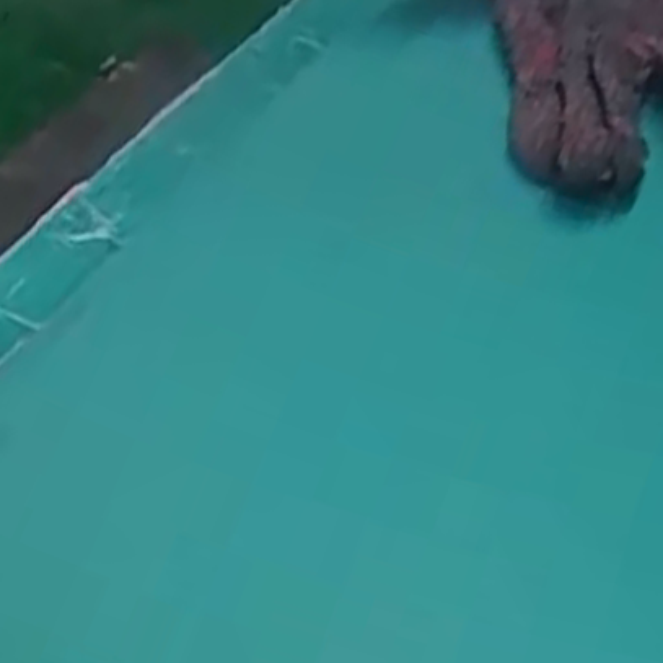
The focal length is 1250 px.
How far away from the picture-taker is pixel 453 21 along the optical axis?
1.627ft

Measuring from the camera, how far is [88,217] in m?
0.407

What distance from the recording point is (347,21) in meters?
0.499

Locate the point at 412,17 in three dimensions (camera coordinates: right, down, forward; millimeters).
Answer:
(33, -125, 500)

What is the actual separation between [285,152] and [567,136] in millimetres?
100

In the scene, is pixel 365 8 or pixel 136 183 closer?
pixel 136 183

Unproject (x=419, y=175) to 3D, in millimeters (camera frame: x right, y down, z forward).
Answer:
(31, -55, 443)

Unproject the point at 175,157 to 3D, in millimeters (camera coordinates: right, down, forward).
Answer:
(-54, -60, 436)

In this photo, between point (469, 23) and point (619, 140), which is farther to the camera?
point (469, 23)

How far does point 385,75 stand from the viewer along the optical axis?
1.573 feet

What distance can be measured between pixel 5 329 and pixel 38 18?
1.398 metres

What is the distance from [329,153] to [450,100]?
2.11 inches

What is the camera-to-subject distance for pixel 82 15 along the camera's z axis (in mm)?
1695

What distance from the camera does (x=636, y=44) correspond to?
0.465 meters

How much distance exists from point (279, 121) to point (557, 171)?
103mm

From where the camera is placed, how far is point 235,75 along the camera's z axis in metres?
0.472

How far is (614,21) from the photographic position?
1.550 ft

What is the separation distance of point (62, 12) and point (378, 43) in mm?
1303

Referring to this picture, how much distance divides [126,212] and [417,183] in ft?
0.334

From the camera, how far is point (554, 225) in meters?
0.433
